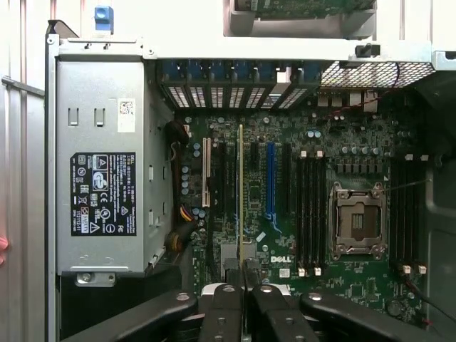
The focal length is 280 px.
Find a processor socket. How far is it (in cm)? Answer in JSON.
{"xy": [357, 221], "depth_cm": 36.4}
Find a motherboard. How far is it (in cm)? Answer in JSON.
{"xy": [309, 190], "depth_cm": 36.2}
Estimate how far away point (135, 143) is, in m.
0.21
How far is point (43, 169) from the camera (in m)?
0.37
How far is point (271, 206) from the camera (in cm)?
35.6
